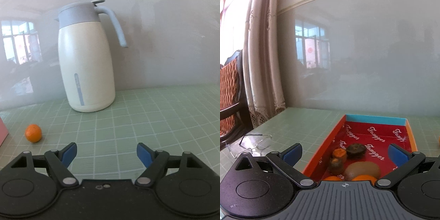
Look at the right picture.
How wide does the dark round fruit seen at (356,149) measure, in centimeters? -> 4.2
What depth would a depth sensor at the camera report for the kiwi seen at (363,168), in centimeters? -> 18.9
How far back from the lens is the red box lid seen at (410,134), in centimeters? -> 26.1
